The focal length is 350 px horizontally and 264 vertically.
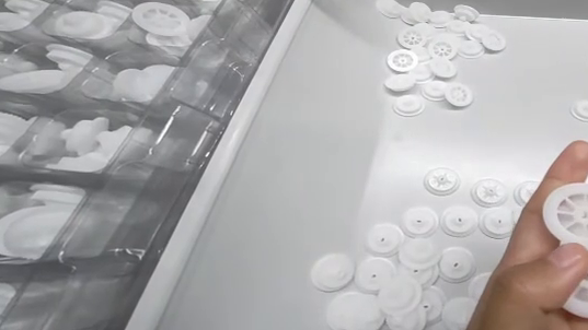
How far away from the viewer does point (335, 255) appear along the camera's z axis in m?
0.259

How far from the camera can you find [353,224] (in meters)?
0.262

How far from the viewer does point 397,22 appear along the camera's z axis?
318 mm

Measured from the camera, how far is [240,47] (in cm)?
25.7

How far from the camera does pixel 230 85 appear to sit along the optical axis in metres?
0.251

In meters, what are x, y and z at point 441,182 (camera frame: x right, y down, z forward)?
(0.103, 0.021, 0.252)

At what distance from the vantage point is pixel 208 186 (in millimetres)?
232

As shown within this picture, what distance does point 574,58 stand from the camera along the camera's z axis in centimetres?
24.2

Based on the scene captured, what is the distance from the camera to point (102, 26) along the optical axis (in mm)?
267

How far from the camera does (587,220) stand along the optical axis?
97mm
